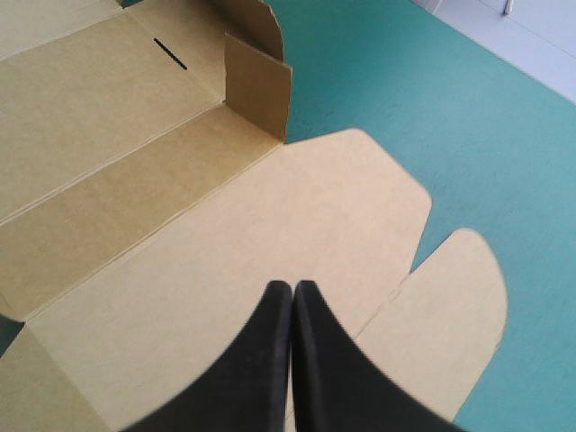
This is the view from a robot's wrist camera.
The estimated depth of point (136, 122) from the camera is 0.464 metres.
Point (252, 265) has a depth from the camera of 0.404 metres.
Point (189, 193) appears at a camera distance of 0.430 metres.
